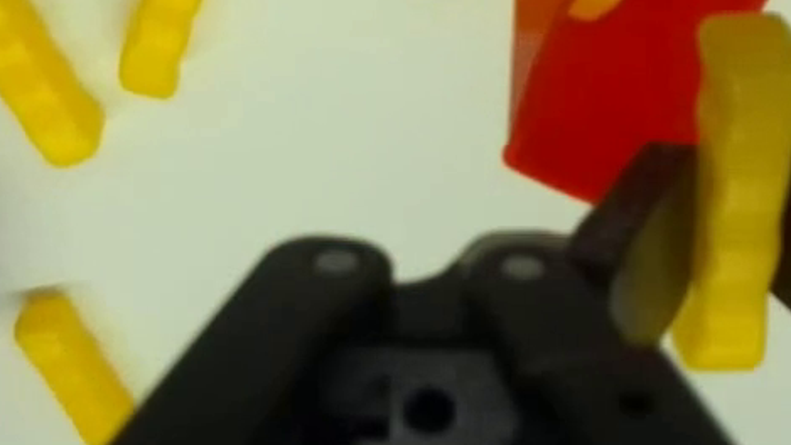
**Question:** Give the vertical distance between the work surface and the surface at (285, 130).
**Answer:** 0.0 cm

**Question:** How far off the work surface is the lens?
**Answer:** 20.4 cm

